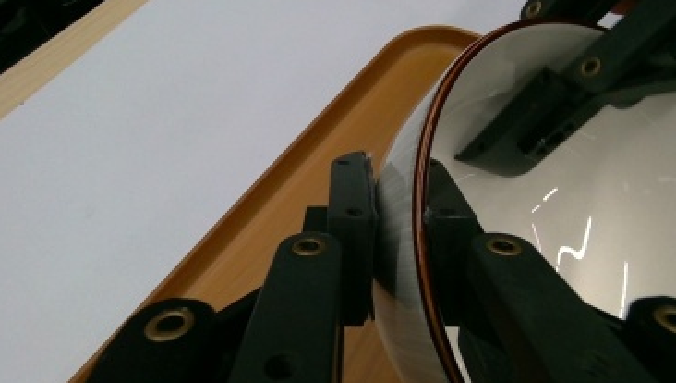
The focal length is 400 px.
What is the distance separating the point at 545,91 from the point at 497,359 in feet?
0.237

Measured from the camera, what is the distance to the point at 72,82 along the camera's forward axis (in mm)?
324

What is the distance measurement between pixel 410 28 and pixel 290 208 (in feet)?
0.519

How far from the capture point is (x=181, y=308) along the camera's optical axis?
6.5 cm

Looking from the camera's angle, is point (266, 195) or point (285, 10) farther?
point (285, 10)

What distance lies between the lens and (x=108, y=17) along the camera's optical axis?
1.331 ft

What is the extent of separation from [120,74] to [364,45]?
0.191 metres

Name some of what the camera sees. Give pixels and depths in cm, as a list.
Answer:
- bowl wall (615, 215): 14.9 cm

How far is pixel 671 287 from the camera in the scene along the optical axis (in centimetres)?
13.1

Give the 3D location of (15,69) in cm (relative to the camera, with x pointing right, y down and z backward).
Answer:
(-30.3, -11.5, -39.0)

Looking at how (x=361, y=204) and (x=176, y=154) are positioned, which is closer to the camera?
(x=361, y=204)

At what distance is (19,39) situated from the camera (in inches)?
64.48

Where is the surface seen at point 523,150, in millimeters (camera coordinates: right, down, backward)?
(52, -11, -110)

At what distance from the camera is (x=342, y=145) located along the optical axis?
235mm

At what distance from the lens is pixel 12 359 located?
0.696ft

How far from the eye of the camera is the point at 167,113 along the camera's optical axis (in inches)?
11.17

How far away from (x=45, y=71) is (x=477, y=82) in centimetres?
41.5

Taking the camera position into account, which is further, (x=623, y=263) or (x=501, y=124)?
(x=623, y=263)
